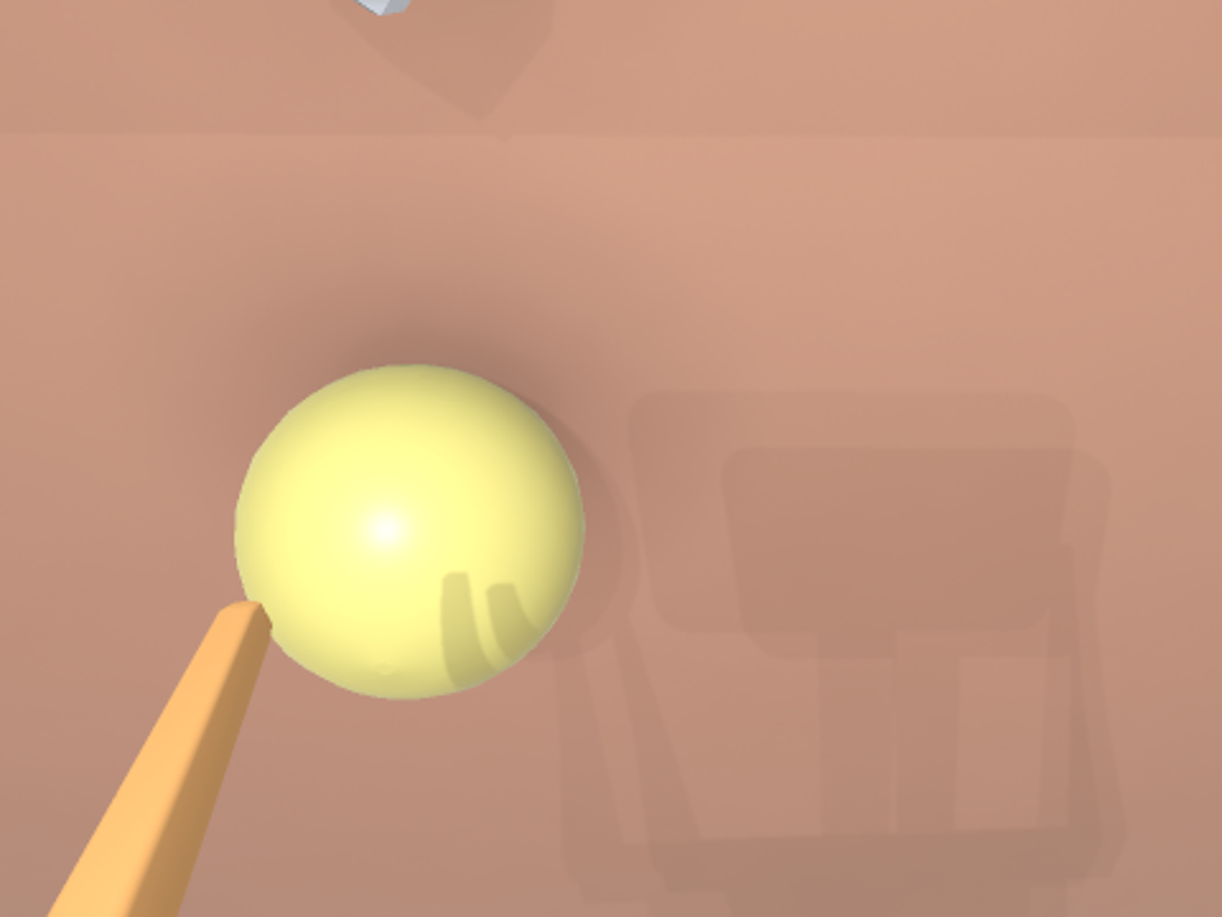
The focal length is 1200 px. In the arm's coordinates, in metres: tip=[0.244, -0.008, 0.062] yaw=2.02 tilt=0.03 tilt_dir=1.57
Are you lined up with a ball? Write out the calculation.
Ball: pixel (411, 531)
Spot straight below the gripper: (751, 78)
Error right in the image ≈ -0.054 m
Error up in the image ≈ -0.045 m
Image right, in the arm's axes = (cos(yaw), sin(yaw)) = (cos(2.02), sin(2.02)) = (-0.434, 0.901)
Image up, in the arm's axes = (-sin(yaw), cos(yaw)) = (-0.901, -0.434)
Move = error right × image right + error up × image up = -0.054 × (-0.434, 0.901) + (-0.045) × (-0.901, -0.434) = (0.064, -0.029) m
Target = tip + move = (0.244, -0.008) + (0.064, -0.029) = (0.308, -0.037) m
Length of the move = √(0.064² + (-0.029)²) = 0.070 m
Lined up (within 0.02 m)? 0.070 ≥ 0.02, so no
